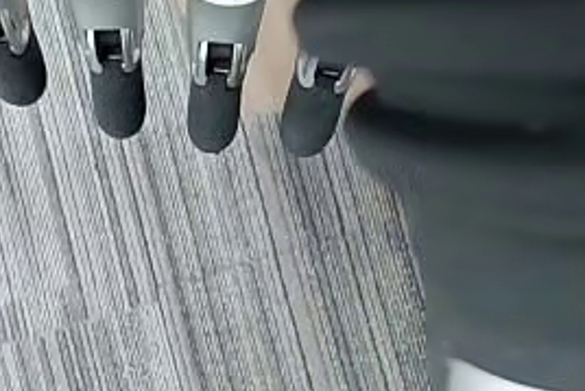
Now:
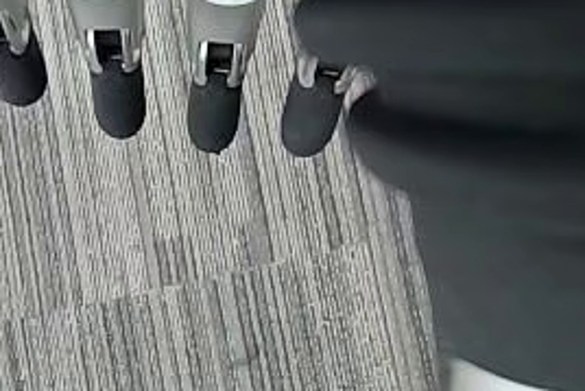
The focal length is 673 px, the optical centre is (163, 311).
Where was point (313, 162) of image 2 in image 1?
[113, 235]
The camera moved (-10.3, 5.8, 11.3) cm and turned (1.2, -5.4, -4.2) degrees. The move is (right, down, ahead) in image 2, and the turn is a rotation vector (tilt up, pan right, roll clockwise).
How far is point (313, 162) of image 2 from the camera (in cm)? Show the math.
Match in image 1: (113, 235)
Lens distortion: small
Corrected for the turn = (113, 235) rotated by (-1.2, 5.4, 4.2) degrees = (182, 248)
Disparity in x = 182 - 313 = -131 px
Pixels from centre = 182 - 163 = 19 px
Depth = (focal length * move right - pixels from centre * move ahead) / disparity = (673 * (-10.3) - 19 * 11.3) / (-131) = (-6931.9 - 214.7) / (-131) = -7146.6 / (-131) = 54.6 cm
